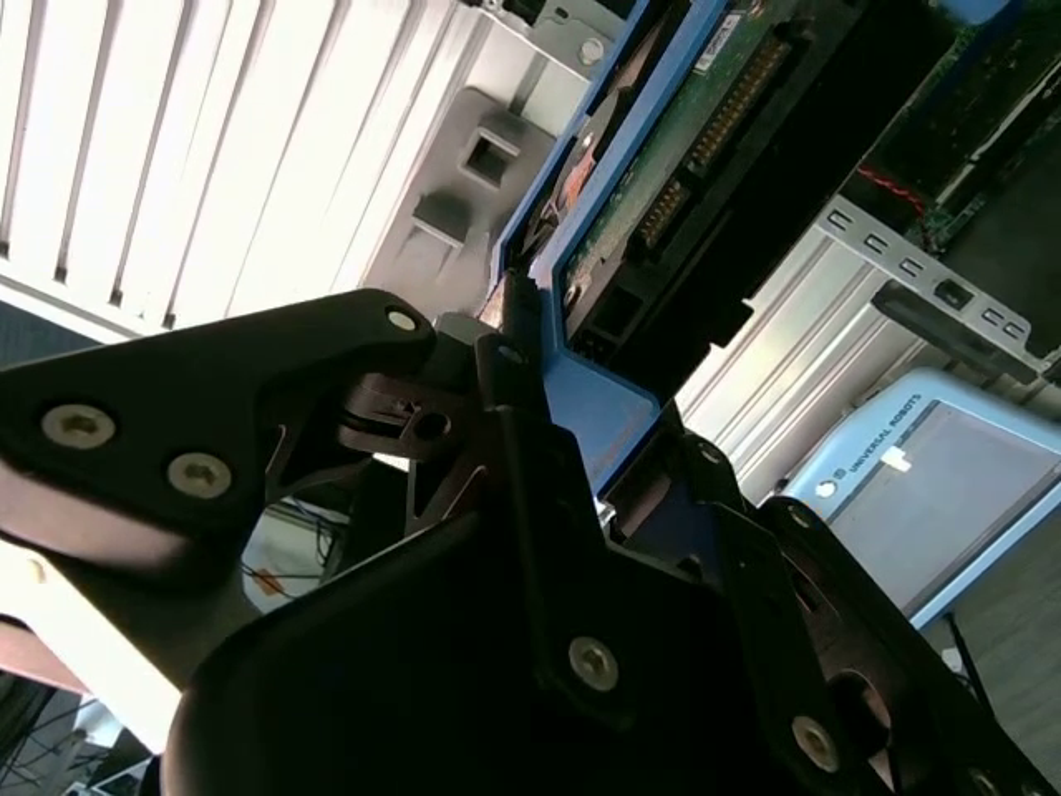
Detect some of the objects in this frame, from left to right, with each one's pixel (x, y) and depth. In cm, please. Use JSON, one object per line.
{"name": "gray plastic part", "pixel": [483, 158], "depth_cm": 41.0}
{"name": "green circuit board", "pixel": [741, 55], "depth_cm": 11.4}
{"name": "perforated metal bracket", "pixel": [983, 315], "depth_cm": 30.9}
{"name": "green circuit board", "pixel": [987, 73], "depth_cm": 36.8}

